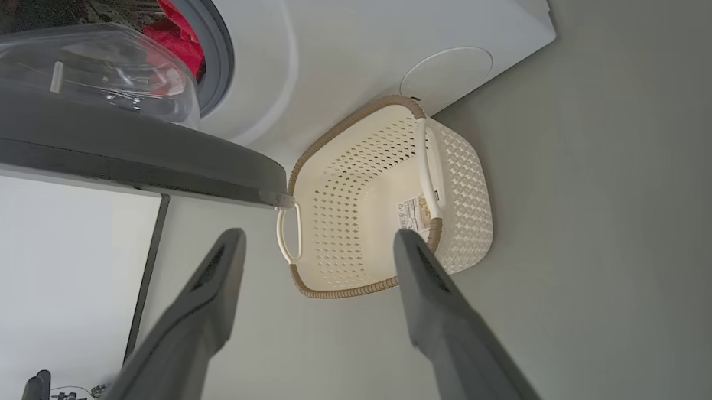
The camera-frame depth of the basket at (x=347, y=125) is 52 centimetres.
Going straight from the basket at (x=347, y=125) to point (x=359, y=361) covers 38 centimetres.
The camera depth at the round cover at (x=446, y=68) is 45 centimetres.
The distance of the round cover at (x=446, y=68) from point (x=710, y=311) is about 33 centimetres.
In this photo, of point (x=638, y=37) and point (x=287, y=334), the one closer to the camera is point (x=638, y=37).
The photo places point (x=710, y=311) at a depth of 33 centimetres.
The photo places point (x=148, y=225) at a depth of 166 centimetres.
